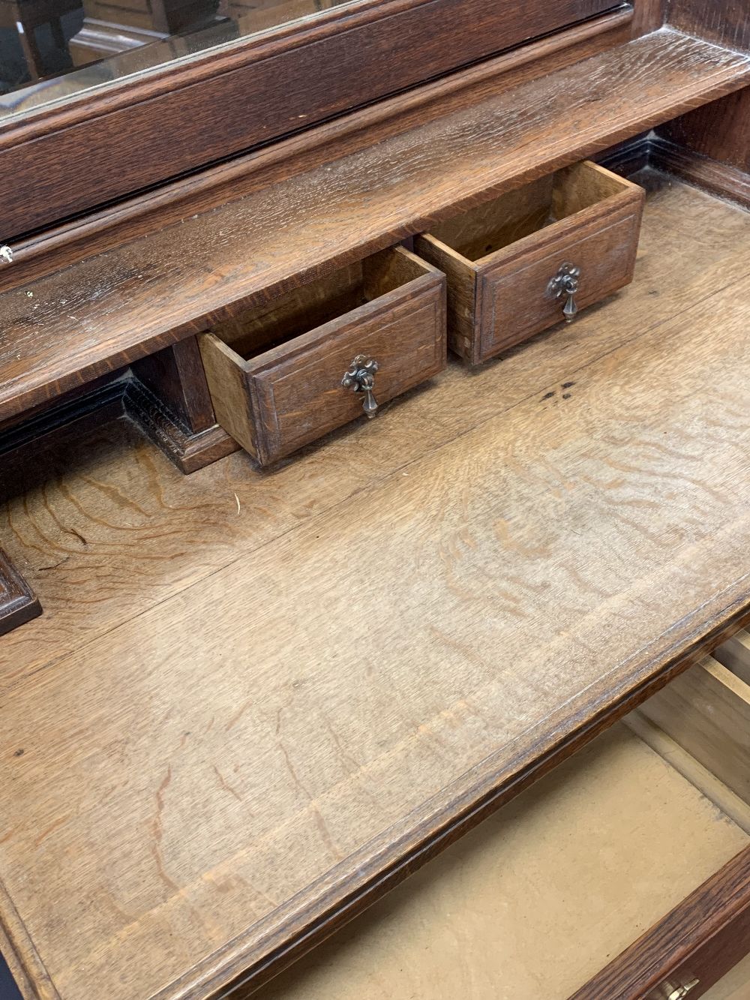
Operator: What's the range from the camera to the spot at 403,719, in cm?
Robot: 101.2 centimeters from the camera.
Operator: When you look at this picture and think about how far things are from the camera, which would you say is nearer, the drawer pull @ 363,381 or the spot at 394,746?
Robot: the spot at 394,746
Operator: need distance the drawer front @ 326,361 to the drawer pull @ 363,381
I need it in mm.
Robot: Looks like 43 millimeters.
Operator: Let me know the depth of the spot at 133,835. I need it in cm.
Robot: About 97.1 centimeters.
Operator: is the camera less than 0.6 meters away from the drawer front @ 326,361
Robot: Nope
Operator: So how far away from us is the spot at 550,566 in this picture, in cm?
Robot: It's 108.8 centimeters away.
